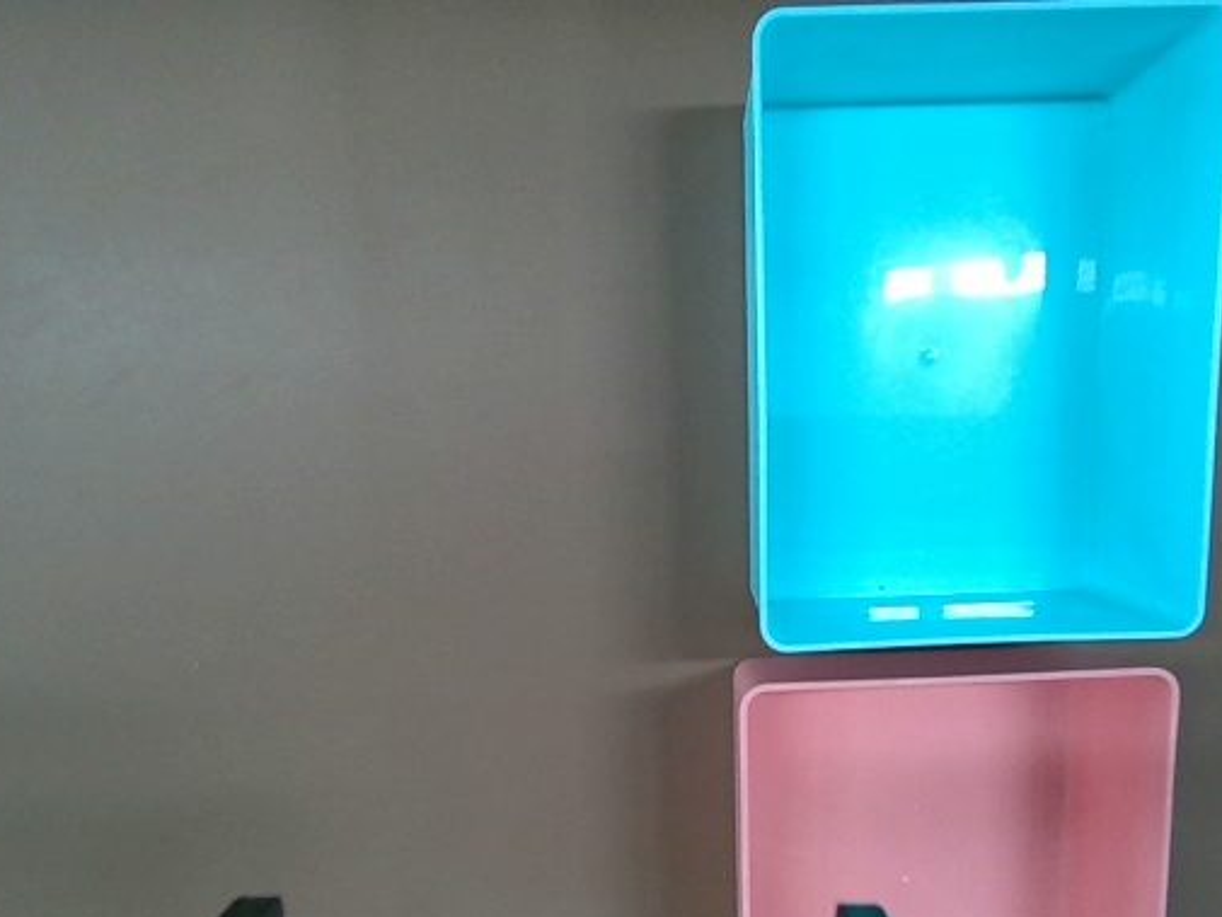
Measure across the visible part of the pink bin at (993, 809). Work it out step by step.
Physical size ≈ 25.2 cm
Edge pixels: (741, 910), (1162, 910)
Size in the image = 1162 - 741 = 421 px
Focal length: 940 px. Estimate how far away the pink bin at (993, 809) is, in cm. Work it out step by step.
Distance from the camera = focal length · physical size / size in the image = 940 · 25.2 / 421 = 56.3 cm
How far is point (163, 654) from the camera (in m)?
0.592
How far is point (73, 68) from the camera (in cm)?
54.1
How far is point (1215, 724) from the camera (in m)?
0.605
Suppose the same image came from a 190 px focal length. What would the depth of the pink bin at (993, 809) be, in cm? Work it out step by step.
Distance from the camera = focal length · physical size / size in the image = 190 · 25.2 / 421 = 11.4 cm
